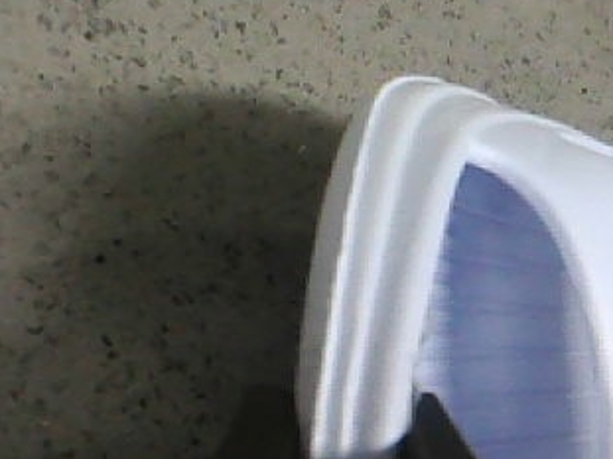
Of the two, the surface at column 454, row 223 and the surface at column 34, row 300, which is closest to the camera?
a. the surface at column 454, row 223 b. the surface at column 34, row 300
a. the surface at column 454, row 223
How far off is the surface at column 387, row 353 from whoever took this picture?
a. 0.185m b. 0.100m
b. 0.100m
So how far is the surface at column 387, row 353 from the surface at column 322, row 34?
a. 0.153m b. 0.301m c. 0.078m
a. 0.153m
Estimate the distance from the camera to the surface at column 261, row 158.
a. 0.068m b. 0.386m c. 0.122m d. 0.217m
d. 0.217m
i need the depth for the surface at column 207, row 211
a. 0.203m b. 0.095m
a. 0.203m
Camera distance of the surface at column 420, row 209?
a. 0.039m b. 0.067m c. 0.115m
c. 0.115m
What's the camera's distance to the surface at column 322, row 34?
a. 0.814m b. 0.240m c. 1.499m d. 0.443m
b. 0.240m
